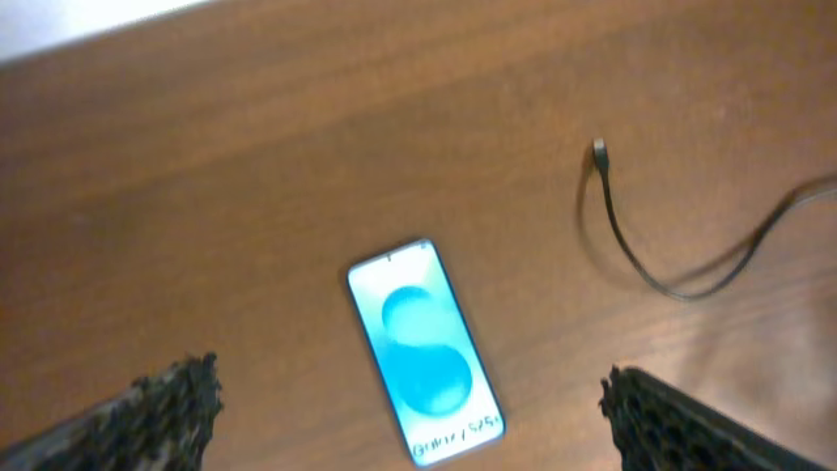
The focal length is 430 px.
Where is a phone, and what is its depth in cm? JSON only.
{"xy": [440, 391], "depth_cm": 32.0}
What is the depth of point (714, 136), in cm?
35.9
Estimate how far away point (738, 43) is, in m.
0.374
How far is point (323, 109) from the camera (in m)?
0.368
